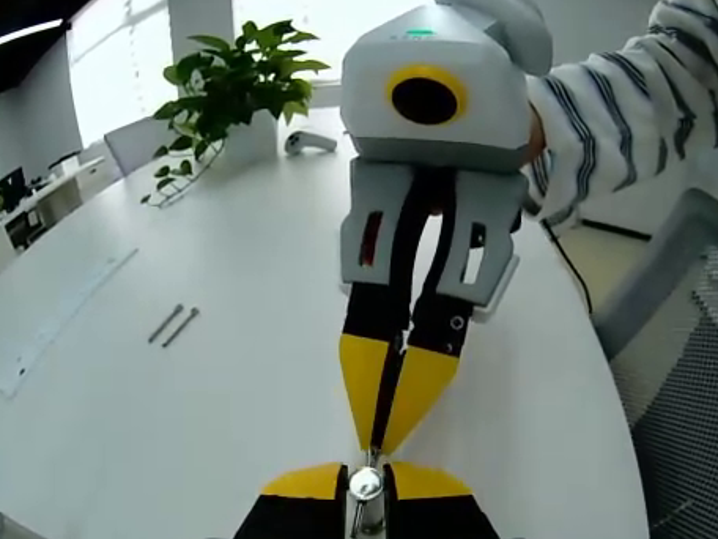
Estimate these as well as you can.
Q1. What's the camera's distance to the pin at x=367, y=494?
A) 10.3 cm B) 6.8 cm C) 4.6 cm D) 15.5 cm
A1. A)

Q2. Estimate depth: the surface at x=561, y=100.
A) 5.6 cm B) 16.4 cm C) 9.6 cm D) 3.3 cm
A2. B)

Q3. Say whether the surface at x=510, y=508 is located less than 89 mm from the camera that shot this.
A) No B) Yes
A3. A)

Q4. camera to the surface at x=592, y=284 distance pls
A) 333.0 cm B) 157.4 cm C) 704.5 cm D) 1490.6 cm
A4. B)

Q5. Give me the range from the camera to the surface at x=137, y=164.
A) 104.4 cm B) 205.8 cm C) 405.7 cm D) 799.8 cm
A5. A)

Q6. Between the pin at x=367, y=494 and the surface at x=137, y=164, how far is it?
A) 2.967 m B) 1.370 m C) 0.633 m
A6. B)

